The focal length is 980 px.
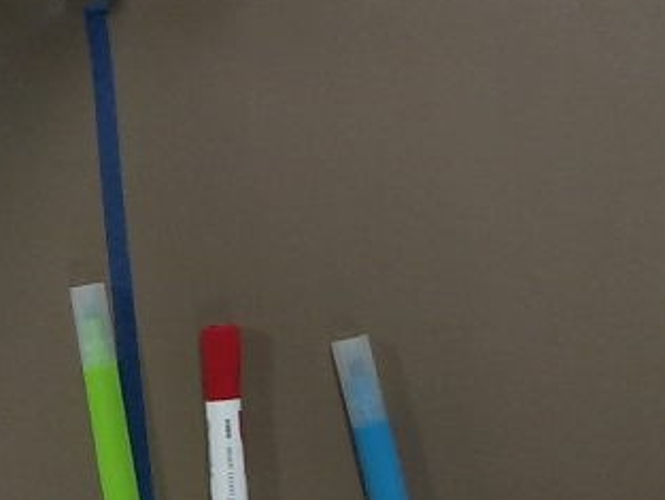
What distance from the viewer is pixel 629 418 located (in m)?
0.416

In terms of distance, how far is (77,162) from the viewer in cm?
44.3

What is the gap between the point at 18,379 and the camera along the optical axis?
0.446m

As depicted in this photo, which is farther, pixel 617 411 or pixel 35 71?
pixel 35 71

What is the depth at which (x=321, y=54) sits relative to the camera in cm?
43.0

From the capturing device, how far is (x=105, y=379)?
42.8 cm

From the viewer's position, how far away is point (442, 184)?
42.4 cm

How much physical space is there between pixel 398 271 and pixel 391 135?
59 mm

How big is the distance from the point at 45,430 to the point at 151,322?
0.228 feet

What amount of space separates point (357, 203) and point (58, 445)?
17.3 centimetres

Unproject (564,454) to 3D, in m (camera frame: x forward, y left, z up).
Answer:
(0.419, -0.094, -0.082)

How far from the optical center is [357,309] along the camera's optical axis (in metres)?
0.428

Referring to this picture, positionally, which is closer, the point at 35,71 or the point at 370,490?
the point at 370,490

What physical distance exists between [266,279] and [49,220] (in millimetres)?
105

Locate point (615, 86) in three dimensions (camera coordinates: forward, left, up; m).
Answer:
(0.416, -0.118, 0.069)

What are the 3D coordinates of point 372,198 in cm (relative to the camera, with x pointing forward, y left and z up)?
(42.7, -1.7, 2.2)

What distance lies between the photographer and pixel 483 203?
42.2cm

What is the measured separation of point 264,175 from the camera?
1.420 feet

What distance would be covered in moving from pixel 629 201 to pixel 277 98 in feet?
0.507

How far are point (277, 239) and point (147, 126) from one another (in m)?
0.079
